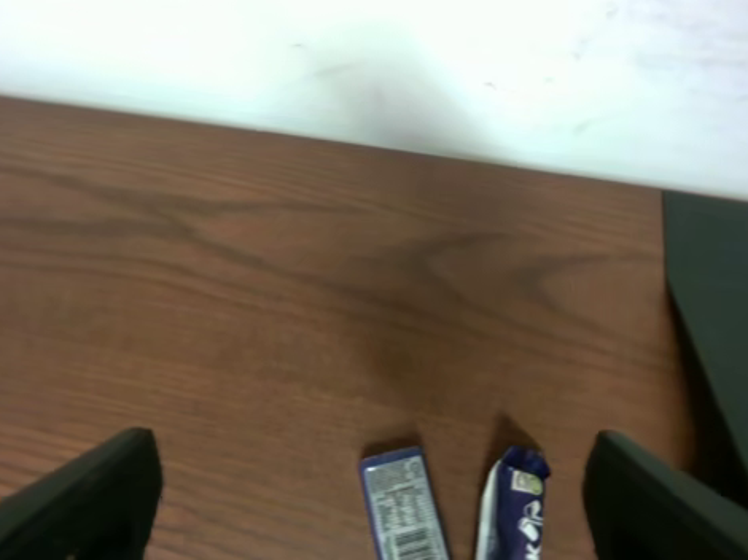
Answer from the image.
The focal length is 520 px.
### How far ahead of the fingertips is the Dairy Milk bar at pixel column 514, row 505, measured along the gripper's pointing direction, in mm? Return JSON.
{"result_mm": 132}

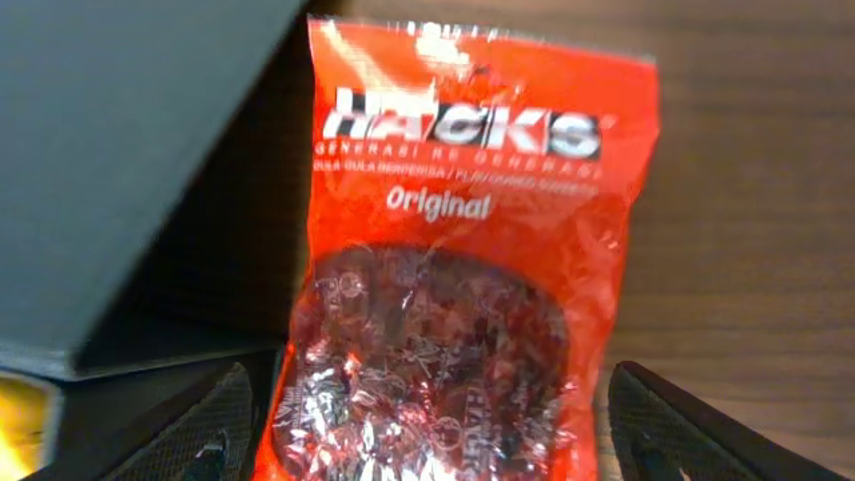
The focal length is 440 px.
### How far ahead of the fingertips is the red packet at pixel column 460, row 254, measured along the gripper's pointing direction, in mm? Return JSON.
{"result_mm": 35}

